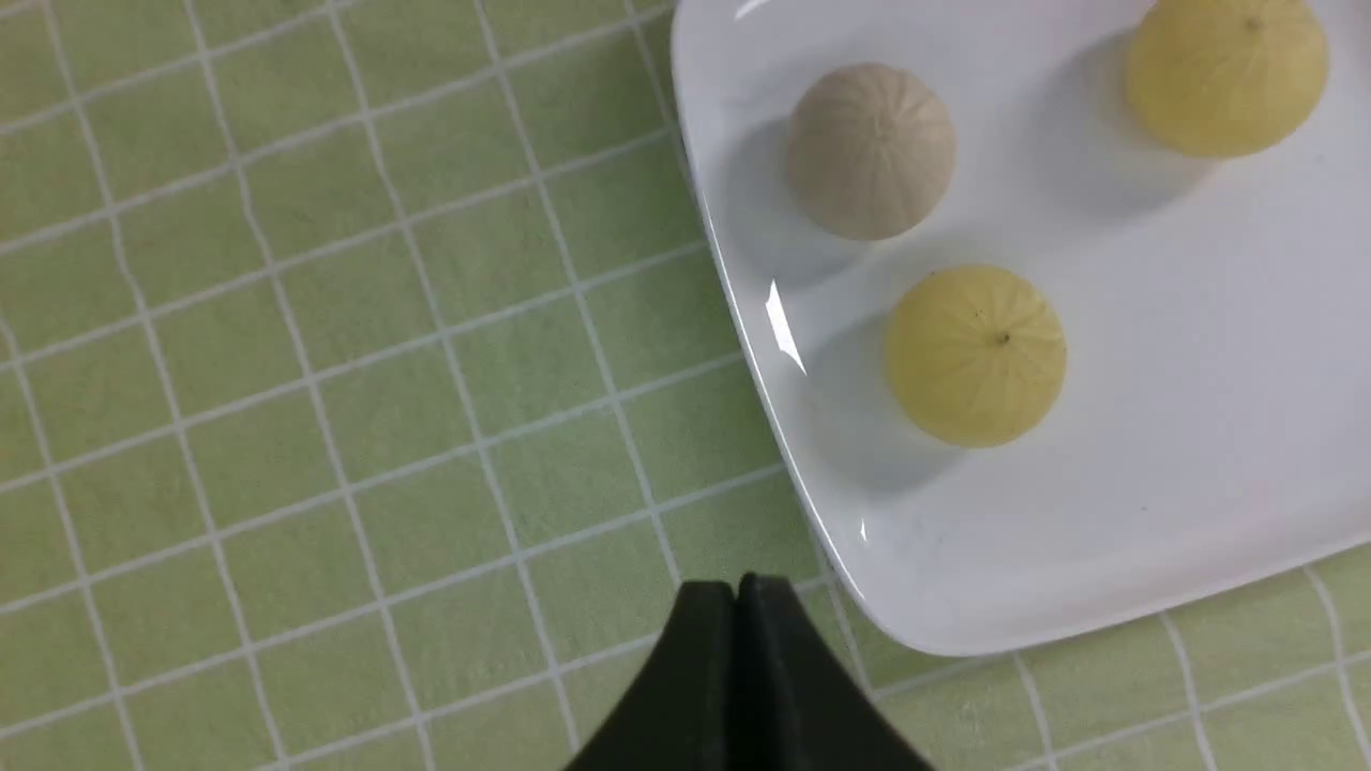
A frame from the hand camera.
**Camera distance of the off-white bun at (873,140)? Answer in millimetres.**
Roughly 278 mm.

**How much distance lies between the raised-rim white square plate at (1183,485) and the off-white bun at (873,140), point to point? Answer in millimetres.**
Somewhere around 147 mm.

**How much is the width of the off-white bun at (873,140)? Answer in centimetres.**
That'd be about 5.0 cm.

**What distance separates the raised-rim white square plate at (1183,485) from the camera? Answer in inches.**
I'd estimate 12.1 in.

